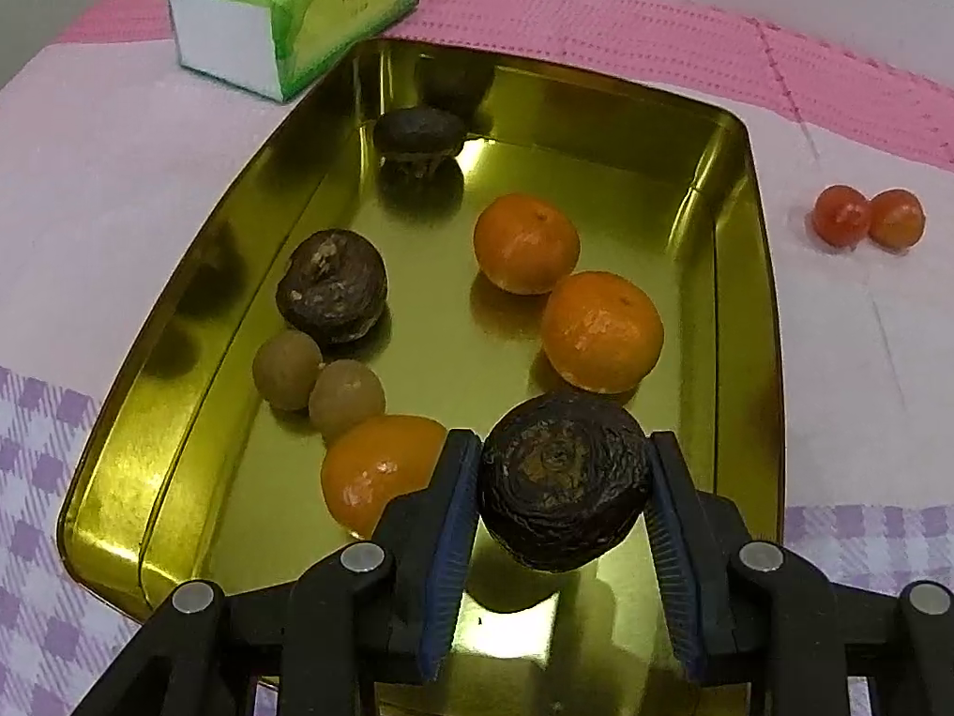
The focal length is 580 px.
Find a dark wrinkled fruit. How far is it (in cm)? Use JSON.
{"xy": [565, 479], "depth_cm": 10.5}
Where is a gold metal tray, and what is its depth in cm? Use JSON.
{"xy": [741, 264], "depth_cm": 20.5}
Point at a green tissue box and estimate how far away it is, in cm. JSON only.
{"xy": [295, 1], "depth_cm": 23.1}
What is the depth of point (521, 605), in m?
0.151
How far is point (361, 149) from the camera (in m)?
0.243
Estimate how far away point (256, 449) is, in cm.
16.1
